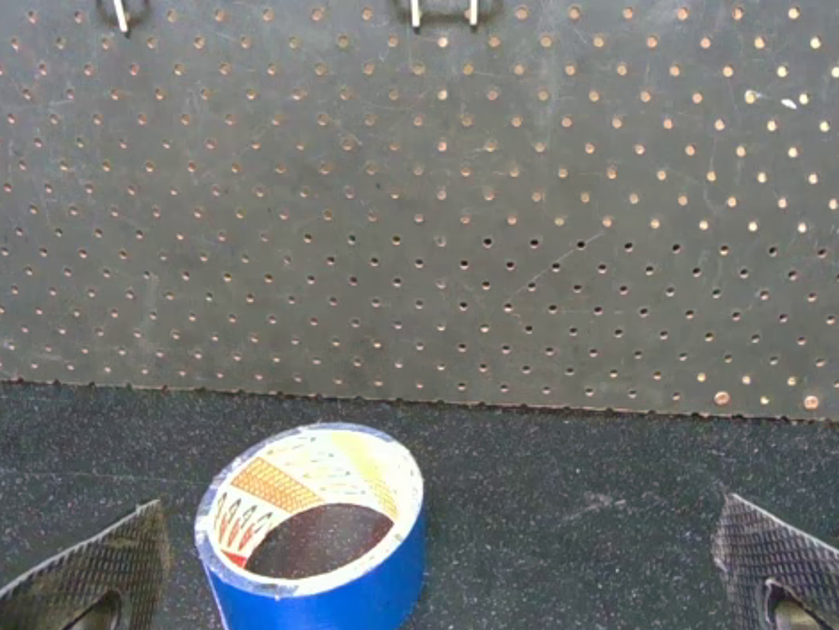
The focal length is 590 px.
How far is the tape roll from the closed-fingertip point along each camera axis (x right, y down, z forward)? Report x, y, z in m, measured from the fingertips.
[-0.065, 0.063, 0.191]
